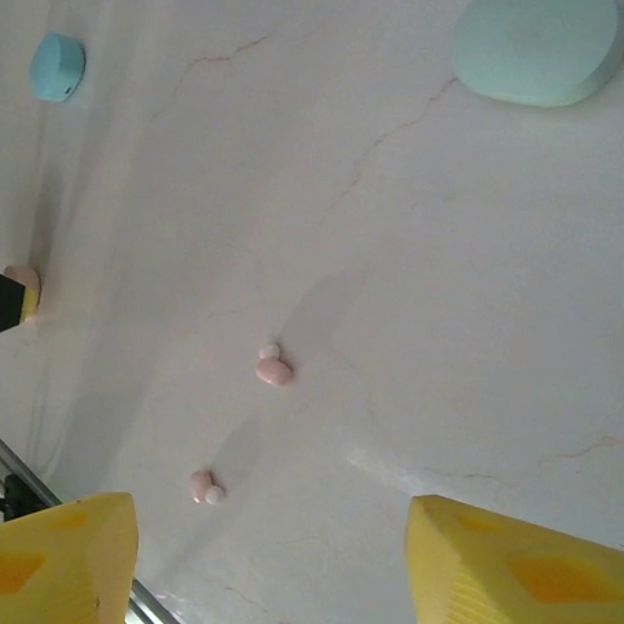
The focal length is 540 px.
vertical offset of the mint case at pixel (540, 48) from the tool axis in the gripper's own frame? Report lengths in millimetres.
Up: 75 millimetres.
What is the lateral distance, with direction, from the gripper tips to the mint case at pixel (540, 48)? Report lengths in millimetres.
Right: 96 millimetres.
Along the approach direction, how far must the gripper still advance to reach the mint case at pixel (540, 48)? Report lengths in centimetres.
Approximately 14.7 centimetres.
